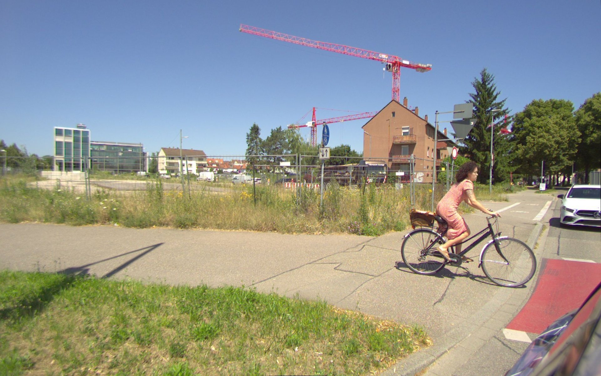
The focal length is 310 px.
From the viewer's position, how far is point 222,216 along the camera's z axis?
8239 millimetres

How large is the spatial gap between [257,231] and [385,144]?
141ft

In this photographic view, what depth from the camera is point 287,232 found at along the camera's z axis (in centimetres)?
770

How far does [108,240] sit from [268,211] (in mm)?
3787

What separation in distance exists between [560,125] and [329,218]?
64.9 meters

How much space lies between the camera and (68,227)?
327 inches

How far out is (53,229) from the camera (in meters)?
8.00

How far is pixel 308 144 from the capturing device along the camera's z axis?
237 ft

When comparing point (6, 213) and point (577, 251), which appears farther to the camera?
point (6, 213)

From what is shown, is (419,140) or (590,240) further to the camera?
(419,140)

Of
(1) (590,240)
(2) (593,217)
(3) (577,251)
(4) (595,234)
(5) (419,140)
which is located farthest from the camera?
(5) (419,140)

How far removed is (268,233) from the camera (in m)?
7.63

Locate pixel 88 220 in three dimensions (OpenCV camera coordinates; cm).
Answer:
(-580, 96, 867)

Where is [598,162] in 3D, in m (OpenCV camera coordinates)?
(64.10, -4.47, 65.85)

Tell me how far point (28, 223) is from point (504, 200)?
28.0m

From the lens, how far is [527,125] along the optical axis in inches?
2658

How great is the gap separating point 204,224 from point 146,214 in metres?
1.45

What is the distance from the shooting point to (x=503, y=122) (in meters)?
48.6

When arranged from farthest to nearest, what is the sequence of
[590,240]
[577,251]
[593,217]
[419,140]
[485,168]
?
[485,168] > [419,140] > [593,217] > [590,240] > [577,251]

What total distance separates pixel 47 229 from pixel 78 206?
108cm

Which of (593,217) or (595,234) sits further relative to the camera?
(593,217)

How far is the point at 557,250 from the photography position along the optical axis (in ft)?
22.2

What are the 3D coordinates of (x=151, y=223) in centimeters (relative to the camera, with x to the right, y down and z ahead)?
(-388, 101, 832)
